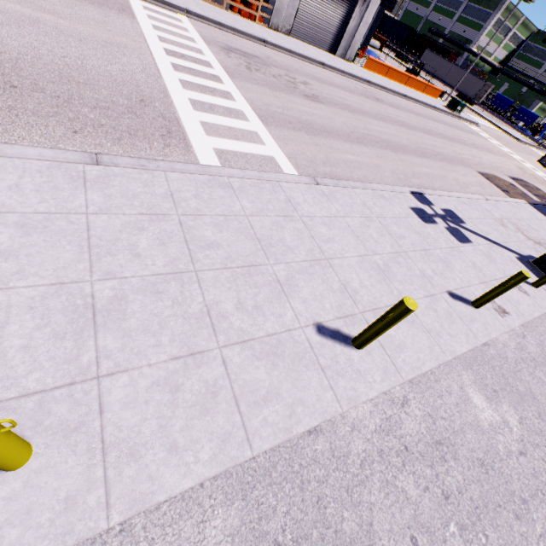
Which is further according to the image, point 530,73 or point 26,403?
point 530,73

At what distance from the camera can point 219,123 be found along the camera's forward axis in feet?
26.8

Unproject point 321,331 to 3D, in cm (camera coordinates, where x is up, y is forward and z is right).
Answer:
(-90, 422, 75)

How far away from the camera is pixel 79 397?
264 centimetres

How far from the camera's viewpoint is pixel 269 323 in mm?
3969

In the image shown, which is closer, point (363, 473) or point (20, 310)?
point (20, 310)

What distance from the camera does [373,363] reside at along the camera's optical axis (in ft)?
13.8

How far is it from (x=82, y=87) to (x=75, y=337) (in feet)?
22.6

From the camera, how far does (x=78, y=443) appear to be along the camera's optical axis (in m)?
2.44

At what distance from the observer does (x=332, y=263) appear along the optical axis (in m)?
5.40

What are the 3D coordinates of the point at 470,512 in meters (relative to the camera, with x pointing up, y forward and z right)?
(-3.02, 3.44, 2.49)

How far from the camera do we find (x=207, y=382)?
10.3ft

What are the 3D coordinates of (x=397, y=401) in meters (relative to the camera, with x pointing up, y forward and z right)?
(-1.93, 4.09, 1.87)

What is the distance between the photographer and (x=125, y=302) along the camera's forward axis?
340 cm

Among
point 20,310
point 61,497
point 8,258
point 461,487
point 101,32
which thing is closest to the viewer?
point 61,497

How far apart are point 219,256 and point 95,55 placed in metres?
8.38

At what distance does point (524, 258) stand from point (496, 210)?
3497 millimetres

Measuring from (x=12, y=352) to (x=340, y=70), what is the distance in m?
25.9

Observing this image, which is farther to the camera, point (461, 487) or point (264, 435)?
point (461, 487)

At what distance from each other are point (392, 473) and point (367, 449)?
0.39 metres

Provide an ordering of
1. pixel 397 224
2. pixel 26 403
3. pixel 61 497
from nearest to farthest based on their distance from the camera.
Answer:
pixel 61 497 → pixel 26 403 → pixel 397 224

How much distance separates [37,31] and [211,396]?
11.1 meters

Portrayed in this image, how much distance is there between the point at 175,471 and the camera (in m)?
2.55
